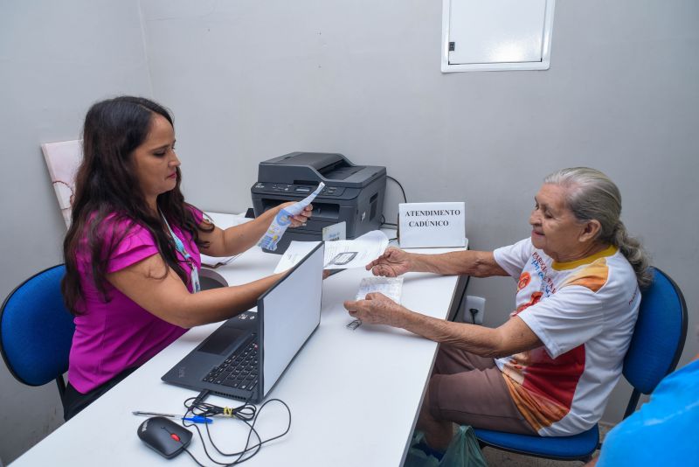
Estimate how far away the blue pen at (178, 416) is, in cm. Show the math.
Edges: (133, 414), (213, 420)
Real span parallel to the image plane ≈ 16.4 cm
Apparent span = √((213 - 133)² + (420 - 414)²) = 80 px
Focal length ≈ 410 px
Distance from the camera = focal length × real span / apparent span = 410 × 16.4 / 80 = 84.0 cm
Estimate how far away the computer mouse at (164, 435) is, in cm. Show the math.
Edges: (143, 421), (185, 450)
Real span parallel to the image plane ≈ 9.6 cm
Apparent span = √((185 - 143)² + (450 - 421)²) = 51 px
Distance from the camera = focal length × real span / apparent span = 410 × 9.6 / 51 = 77.2 cm
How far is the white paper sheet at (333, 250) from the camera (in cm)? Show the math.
Edges: (278, 262), (387, 247)
Real span parallel to the image plane ≈ 37.4 cm
Apparent span = √((387 - 278)² + (262 - 247)²) = 110 px
Distance from the camera = focal length × real span / apparent span = 410 × 37.4 / 110 = 139.4 cm
